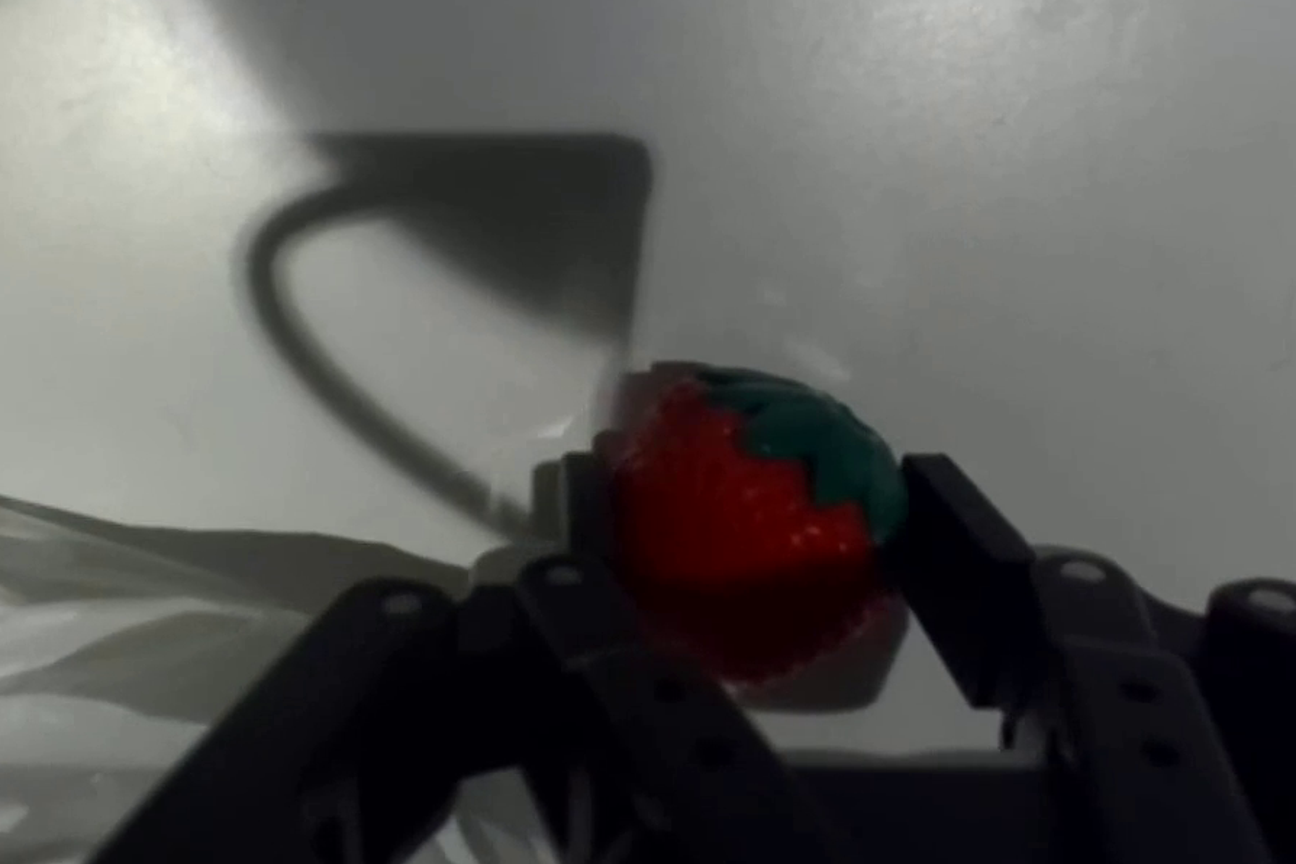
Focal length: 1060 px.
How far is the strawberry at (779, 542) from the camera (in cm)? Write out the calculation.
True size ≈ 4.2 cm
Edges: (639, 418), (861, 615)
Size in pixels = √((861 - 639)² + (615 - 418)²) = 297 px
Depth = focal length · true size / size in pixels = 1060 · 4.2 / 297 = 15.0 cm
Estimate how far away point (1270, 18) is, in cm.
16.8
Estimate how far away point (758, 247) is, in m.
0.175
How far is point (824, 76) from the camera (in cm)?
16.8
